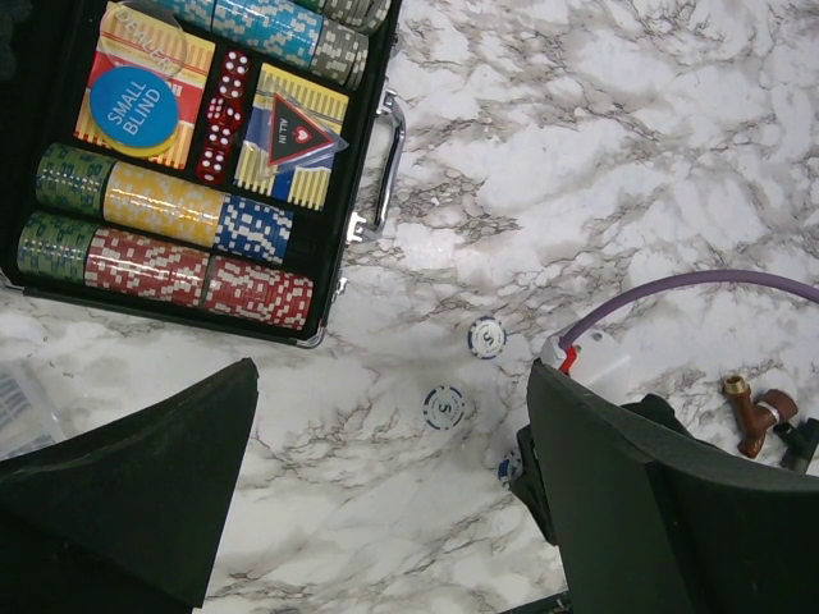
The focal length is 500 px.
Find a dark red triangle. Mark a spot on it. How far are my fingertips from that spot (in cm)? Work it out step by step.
Where the fingertips would meet: pixel (391, 376), depth ≈ 14.9 cm
Dark red triangle: pixel (297, 137), depth ≈ 35.8 cm
Forward = object depth - fingertip depth = 35.8 - 14.9 = 20.9 cm
Right of the fingertips ≈ -7.6 cm
Down from the fingertips ≈ -14.4 cm
Straight-line distance = √(forward² + right² + down²) = √(20.9² + (-7.6)² + (-14.4)²) = 26.5 cm
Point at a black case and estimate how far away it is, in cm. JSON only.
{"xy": [55, 44], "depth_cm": 29.9}
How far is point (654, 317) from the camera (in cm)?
55.1
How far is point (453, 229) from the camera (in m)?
0.451
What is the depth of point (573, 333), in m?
0.330
